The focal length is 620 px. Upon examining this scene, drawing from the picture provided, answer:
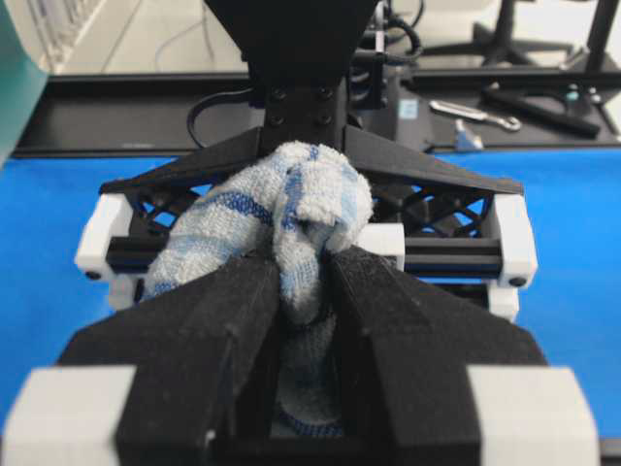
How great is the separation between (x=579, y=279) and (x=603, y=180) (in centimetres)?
15.2

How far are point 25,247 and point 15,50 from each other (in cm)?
30.4

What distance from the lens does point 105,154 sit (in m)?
0.691

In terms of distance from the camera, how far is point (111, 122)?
0.754 metres

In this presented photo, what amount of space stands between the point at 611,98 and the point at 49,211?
668 millimetres

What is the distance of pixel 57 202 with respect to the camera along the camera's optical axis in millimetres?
633

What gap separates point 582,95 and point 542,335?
1.337 ft

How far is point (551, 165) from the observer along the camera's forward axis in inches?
25.32

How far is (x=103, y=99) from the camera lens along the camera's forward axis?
802 mm

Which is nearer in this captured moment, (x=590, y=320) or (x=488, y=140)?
(x=590, y=320)

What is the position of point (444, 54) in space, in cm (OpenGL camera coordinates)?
(22.0, 26.4, -93.7)

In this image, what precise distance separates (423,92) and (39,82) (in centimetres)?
49.3

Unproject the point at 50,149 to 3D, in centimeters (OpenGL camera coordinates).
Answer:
(-28.3, 9.1, -70.2)

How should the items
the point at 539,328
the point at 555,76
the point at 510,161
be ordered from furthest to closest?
the point at 555,76 → the point at 510,161 → the point at 539,328

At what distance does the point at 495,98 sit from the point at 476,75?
1.79 inches

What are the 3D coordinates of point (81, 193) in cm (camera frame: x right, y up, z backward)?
(-22.8, 3.7, -64.4)

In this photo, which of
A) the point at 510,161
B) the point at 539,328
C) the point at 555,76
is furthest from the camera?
the point at 555,76

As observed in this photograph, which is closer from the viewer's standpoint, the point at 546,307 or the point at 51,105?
the point at 546,307

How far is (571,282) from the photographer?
20.59 inches

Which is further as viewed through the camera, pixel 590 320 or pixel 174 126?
pixel 174 126

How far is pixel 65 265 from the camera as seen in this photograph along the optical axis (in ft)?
1.849

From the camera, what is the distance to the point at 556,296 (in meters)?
0.512

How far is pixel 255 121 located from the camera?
72.4 centimetres
